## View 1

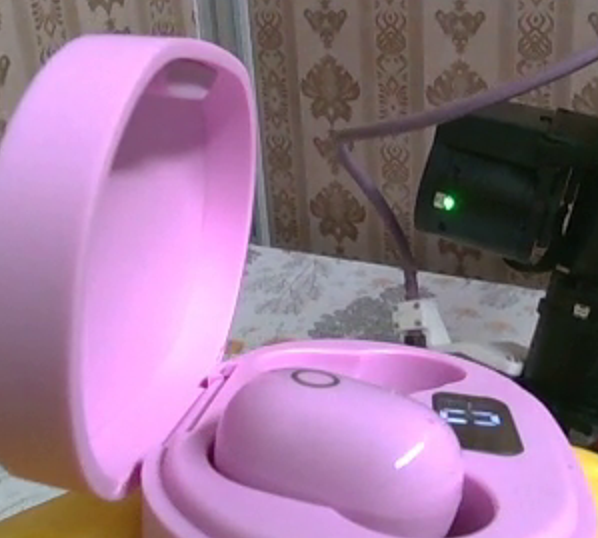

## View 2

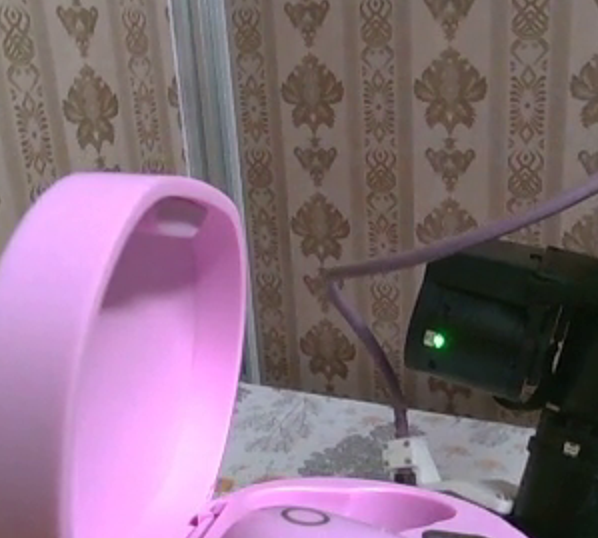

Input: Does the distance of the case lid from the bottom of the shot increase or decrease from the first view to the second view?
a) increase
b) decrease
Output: b)
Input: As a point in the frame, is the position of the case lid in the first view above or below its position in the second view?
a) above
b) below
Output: a)
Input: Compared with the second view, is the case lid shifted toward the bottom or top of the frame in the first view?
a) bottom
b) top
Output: b)
